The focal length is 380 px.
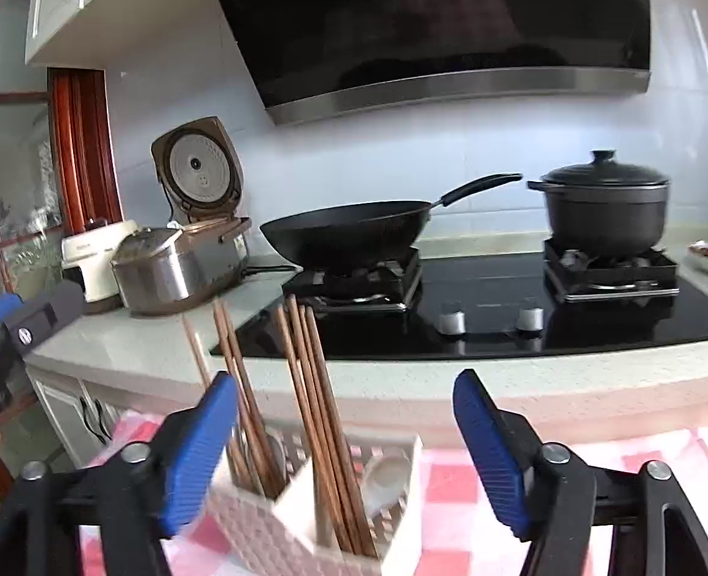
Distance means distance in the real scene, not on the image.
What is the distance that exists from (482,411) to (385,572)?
168mm

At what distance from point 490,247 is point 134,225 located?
3.232ft

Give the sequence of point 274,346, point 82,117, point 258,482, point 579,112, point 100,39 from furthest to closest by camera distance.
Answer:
point 82,117 → point 100,39 → point 579,112 → point 274,346 → point 258,482

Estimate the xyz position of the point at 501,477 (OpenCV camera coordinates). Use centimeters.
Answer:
(3.7, 4.7, 8.2)

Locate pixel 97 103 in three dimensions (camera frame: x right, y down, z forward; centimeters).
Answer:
(-94.0, -67.7, 104.1)

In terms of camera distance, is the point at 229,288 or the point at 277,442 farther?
the point at 229,288

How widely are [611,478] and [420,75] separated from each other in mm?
810

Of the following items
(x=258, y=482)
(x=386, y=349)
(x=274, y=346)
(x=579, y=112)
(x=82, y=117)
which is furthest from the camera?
(x=82, y=117)

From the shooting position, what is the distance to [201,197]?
3.222 ft

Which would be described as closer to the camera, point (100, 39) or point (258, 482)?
point (258, 482)

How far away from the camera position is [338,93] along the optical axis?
0.77 meters

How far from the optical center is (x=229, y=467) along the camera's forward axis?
10.48 inches

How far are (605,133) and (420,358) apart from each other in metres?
0.75

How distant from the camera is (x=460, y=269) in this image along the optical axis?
767mm

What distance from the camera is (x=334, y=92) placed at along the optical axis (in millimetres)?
770

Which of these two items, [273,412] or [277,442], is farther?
[273,412]

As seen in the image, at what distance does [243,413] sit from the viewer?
28.1 cm

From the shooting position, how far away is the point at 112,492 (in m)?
0.06

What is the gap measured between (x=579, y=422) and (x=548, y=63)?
691 millimetres

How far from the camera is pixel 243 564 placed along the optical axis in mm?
286

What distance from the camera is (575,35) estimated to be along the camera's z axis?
0.55m

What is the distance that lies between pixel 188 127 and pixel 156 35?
0.48m

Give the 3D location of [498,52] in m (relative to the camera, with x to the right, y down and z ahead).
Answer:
(0.300, -0.480, 0.630)
